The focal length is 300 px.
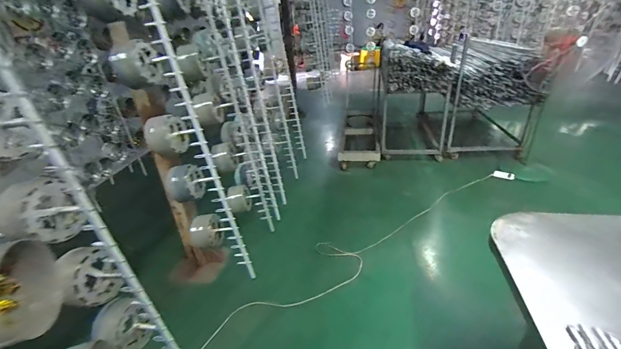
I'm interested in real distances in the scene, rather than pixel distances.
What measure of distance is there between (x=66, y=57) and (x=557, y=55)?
122.62 inches

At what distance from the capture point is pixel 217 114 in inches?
52.49

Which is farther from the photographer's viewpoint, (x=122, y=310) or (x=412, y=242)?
(x=412, y=242)

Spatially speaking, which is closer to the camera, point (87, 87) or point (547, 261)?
point (547, 261)

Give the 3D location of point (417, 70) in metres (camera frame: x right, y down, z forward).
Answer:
(0.926, -0.900, 2.604)

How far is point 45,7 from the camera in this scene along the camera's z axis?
1301 mm

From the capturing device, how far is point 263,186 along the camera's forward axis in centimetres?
153.6

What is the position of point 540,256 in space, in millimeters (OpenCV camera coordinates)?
(806, 287, 1055)

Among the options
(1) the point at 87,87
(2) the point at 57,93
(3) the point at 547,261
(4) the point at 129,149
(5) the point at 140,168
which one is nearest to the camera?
(3) the point at 547,261

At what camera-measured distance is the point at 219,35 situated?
1.26 meters

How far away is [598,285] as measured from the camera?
915 millimetres

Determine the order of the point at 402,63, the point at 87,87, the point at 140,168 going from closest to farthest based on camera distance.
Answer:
1. the point at 87,87
2. the point at 140,168
3. the point at 402,63

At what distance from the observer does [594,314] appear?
2.731 feet

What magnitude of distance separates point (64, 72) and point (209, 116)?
2.916 feet

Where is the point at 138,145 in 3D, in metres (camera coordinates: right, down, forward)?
(-1.191, -0.204, 2.086)

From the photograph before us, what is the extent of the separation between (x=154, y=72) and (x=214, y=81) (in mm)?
322

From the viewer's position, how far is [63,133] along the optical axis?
5.129 feet

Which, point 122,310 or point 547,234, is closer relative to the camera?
point 122,310

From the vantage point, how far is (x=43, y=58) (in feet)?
4.56

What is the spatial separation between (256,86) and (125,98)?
1.00 m

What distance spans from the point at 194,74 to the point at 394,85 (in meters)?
1.93

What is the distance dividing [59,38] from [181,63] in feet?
2.67

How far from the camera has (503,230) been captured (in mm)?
1189
